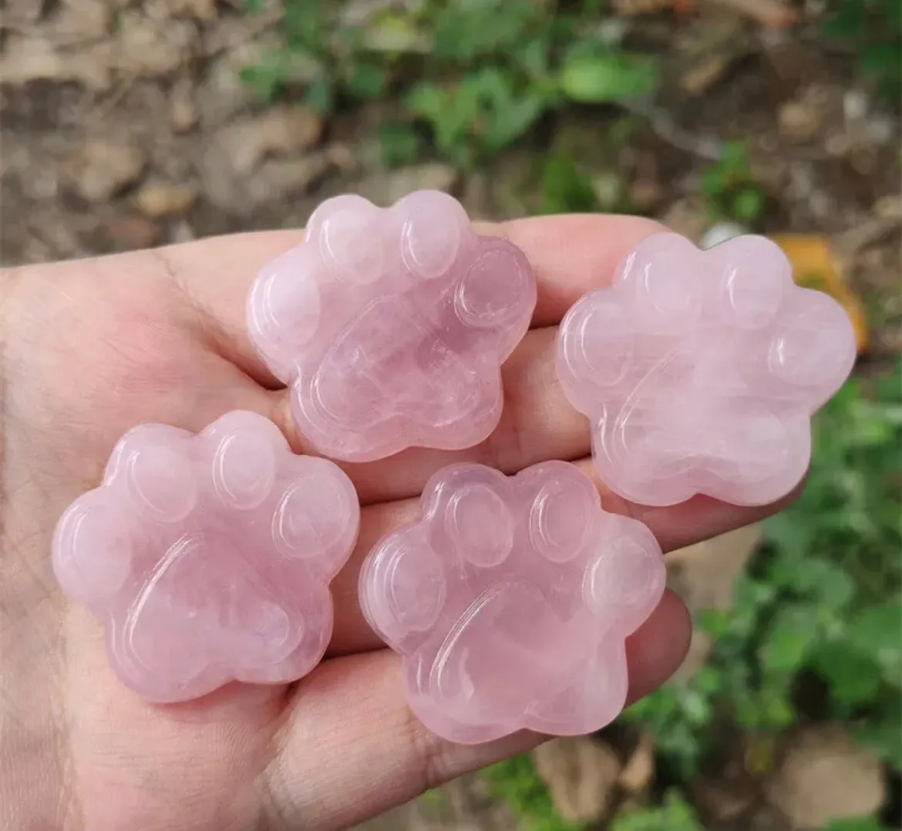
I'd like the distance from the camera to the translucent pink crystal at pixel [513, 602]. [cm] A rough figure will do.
23 centimeters from the camera.
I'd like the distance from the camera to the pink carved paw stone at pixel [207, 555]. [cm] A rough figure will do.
23 centimeters from the camera.
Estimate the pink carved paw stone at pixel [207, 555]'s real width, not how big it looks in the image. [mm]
Around 42 millimeters, I'd say.
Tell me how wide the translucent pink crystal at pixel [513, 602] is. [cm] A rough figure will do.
4 centimeters or so.
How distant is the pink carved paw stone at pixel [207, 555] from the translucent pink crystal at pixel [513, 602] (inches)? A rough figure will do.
Just about 2 inches.
